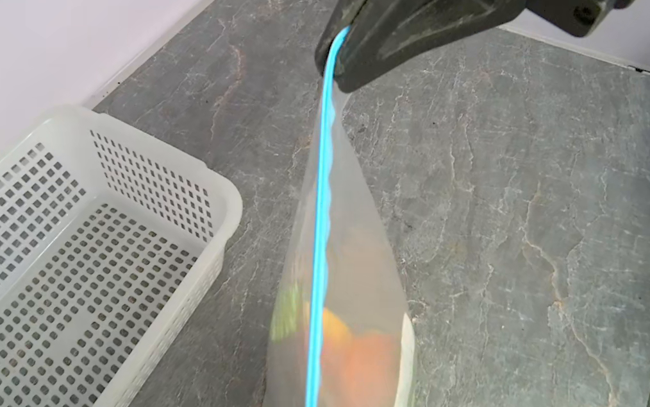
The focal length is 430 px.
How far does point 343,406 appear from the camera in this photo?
0.202 meters

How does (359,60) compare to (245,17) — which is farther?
(245,17)

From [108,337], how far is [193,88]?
33.6 cm

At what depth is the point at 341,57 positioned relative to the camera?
130 millimetres

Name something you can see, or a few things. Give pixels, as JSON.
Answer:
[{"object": "light-blue zipper", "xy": [321, 235]}]

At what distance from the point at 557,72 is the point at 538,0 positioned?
19.84 inches

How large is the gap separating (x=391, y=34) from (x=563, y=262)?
395 millimetres

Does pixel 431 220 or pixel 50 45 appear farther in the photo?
pixel 50 45

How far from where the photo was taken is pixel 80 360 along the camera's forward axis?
40.8 cm

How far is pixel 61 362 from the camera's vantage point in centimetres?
40.7

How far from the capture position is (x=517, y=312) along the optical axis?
0.428m

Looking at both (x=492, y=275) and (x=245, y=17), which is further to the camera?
(x=245, y=17)

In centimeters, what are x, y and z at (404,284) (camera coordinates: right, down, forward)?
(8.0, 7.6, 44.5)

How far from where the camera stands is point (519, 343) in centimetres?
41.3

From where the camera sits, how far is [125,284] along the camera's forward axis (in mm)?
449

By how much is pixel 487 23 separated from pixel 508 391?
334 mm

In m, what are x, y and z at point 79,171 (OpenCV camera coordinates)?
(-0.283, -0.034, 0.481)

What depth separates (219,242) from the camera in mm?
356
